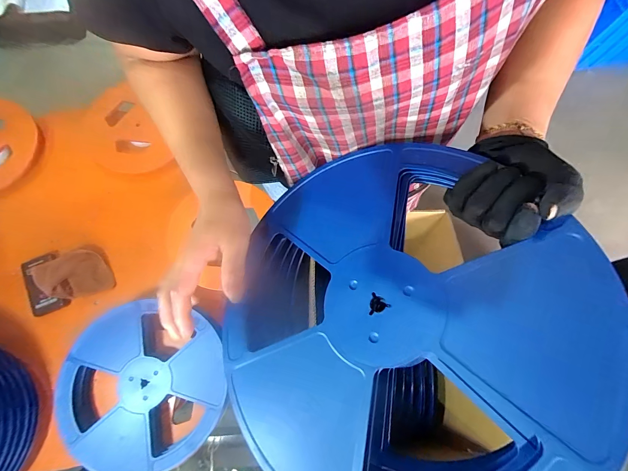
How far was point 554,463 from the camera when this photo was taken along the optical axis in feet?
0.593

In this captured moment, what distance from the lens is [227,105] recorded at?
0.388 metres

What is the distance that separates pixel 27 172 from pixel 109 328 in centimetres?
51.3

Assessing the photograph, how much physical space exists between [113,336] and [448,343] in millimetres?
669

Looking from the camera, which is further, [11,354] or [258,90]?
[11,354]

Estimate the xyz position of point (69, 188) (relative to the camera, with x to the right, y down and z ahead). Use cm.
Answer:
(-74.8, -14.4, 92.2)

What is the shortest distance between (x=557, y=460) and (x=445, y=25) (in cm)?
28.0

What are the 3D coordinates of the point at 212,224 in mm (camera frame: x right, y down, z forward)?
(-97, -10, 289)

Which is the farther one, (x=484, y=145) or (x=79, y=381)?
(x=79, y=381)

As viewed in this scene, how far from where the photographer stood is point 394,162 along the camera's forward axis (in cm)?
30.5

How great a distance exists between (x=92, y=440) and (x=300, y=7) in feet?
2.528

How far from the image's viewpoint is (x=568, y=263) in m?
0.221

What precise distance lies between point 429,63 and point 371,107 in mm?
51

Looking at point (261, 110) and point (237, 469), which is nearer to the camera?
point (261, 110)

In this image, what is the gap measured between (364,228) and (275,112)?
0.134m

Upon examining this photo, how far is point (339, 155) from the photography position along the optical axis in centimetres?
32.6

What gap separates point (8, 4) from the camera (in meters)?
1.297

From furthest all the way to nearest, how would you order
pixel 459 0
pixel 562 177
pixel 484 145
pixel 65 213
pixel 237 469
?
pixel 65 213 → pixel 237 469 → pixel 484 145 → pixel 562 177 → pixel 459 0

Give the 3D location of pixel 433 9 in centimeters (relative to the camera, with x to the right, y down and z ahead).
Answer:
(7.6, -14.4, 19.2)

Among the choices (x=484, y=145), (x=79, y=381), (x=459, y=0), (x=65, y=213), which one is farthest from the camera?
(x=65, y=213)

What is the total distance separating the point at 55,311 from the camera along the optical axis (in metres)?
0.696

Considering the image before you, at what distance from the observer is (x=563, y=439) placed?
18.3 cm

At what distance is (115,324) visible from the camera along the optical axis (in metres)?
0.632
